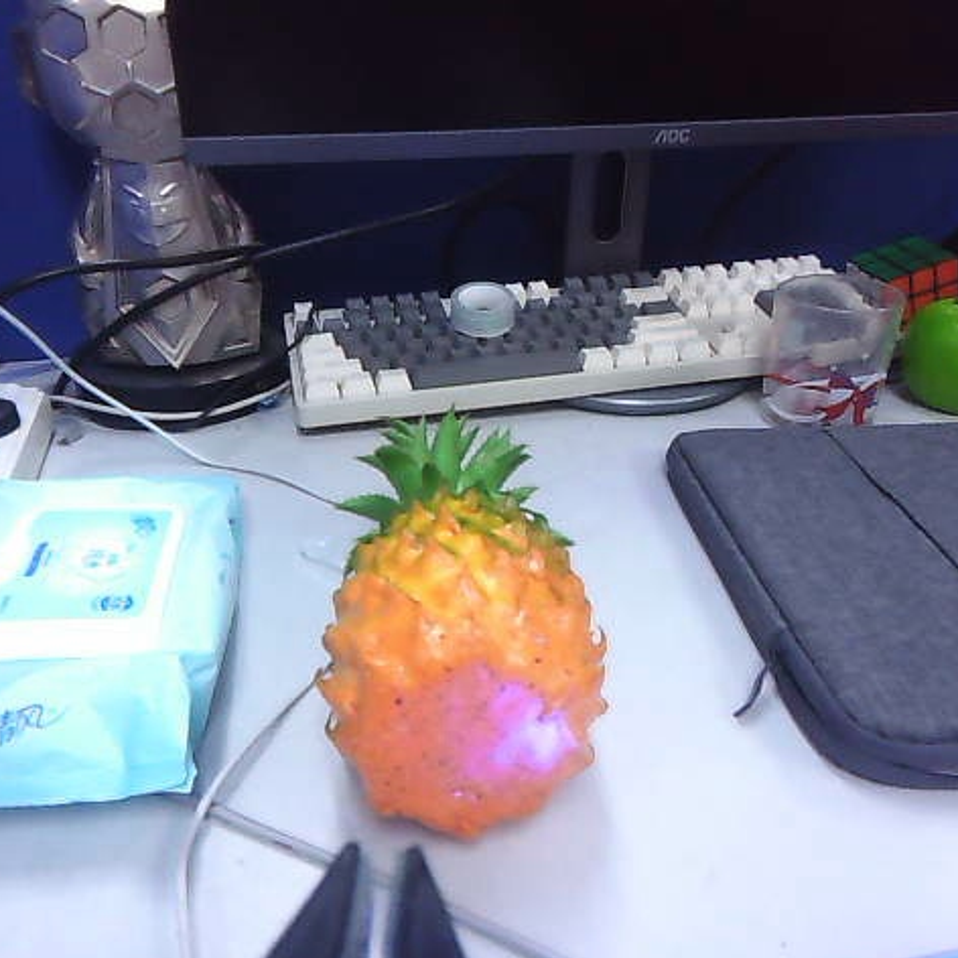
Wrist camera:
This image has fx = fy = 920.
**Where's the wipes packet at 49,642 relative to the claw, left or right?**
The wipes packet at 49,642 is positioned to the gripper's left.

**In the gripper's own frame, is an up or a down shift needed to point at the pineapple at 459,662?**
In the gripper frame, the vertical direction toward the pineapple at 459,662 is down.

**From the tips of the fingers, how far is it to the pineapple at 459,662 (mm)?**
Distance from the claw tips to the pineapple at 459,662 is estimated at 192 millimetres.

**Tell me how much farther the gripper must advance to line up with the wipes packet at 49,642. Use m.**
The axial distance from the jaws to the wipes packet at 49,642 is 0.208 metres.

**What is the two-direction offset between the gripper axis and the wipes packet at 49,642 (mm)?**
To center the wipes packet at 49,642 on the tool axis, the gripper moves 150 millimetres left and 137 millimetres down.

